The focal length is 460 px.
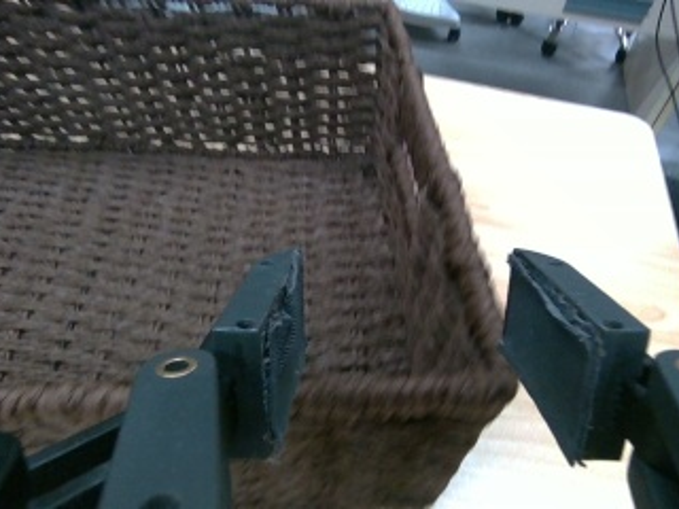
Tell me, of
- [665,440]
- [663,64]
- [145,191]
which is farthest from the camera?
[663,64]

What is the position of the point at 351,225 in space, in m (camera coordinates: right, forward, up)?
(0.008, 0.303, 0.019)

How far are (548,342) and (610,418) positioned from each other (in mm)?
16

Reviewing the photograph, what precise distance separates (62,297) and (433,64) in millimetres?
1688

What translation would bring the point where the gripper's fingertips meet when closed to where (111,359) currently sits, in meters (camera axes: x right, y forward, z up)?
(-0.130, 0.127, -0.045)

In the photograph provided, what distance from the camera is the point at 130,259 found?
280 millimetres

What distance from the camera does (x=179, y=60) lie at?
29.9cm

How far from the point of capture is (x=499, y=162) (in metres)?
0.370

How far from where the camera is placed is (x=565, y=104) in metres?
0.434

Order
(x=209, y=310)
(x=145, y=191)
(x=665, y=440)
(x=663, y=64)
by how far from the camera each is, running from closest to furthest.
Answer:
(x=665, y=440) < (x=209, y=310) < (x=145, y=191) < (x=663, y=64)

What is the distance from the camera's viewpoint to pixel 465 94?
1.445ft

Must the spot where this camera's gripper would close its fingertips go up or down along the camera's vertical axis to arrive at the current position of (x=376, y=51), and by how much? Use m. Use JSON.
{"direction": "up", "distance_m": 0.138}

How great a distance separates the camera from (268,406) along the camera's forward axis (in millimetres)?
77

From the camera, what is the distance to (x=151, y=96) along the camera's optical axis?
12.36 inches

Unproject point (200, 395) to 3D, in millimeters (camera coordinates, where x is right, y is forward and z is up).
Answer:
(-19, 64, -19)

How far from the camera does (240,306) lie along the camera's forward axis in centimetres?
8.1

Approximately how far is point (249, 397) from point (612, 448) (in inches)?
2.37

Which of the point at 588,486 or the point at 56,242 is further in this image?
the point at 56,242

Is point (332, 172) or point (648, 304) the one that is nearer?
point (648, 304)

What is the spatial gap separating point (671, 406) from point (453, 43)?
78.72 inches

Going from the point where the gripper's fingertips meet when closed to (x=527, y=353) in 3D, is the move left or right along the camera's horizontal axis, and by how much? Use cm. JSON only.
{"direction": "right", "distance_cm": 2.3}

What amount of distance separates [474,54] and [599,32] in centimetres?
65.2

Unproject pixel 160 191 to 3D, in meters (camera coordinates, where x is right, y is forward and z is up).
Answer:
(-0.121, 0.318, 0.042)

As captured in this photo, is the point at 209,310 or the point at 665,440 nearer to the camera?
the point at 665,440

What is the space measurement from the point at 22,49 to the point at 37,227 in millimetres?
111

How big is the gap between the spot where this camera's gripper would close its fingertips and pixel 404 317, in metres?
0.142

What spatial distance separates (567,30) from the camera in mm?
1924
